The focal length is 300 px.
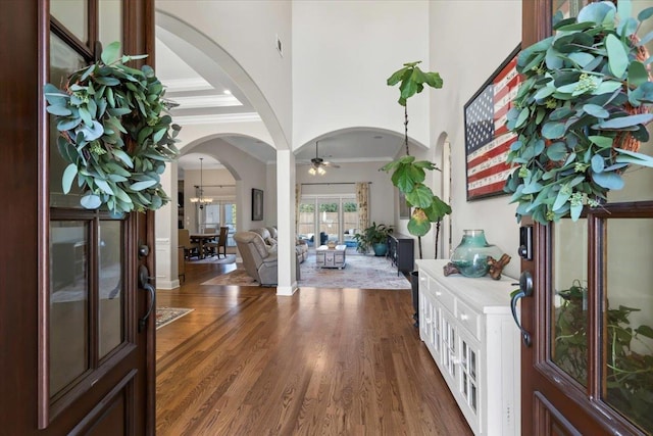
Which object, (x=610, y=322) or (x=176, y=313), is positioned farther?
(x=176, y=313)

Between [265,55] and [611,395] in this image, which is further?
[265,55]

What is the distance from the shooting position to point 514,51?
2113 millimetres

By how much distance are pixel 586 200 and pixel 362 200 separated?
9.38 meters

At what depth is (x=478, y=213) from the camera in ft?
9.32

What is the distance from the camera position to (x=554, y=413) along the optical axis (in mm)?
884

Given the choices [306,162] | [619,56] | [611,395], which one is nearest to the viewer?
[619,56]

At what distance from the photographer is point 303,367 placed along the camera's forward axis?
260cm

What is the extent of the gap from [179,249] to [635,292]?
6528 mm

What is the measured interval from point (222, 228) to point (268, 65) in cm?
711

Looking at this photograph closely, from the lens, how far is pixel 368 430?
1834 millimetres

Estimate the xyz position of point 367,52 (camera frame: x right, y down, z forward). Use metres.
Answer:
(0.67, -2.69, 4.96)

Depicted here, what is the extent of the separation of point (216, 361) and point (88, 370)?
6.57ft

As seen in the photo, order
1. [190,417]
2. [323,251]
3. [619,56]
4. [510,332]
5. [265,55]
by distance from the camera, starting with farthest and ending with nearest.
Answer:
[323,251] → [265,55] → [190,417] → [510,332] → [619,56]

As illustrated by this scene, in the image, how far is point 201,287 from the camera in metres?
5.65

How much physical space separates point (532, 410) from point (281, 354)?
2.22m

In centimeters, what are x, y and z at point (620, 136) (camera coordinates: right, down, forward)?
(62, -17, 64)

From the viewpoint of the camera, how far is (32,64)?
67 cm

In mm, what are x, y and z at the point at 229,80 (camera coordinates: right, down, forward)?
(-1388, -1962, 4344)

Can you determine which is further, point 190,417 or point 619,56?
point 190,417

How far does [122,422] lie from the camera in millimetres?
1074

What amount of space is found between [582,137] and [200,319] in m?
4.13

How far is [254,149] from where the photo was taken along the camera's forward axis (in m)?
8.80
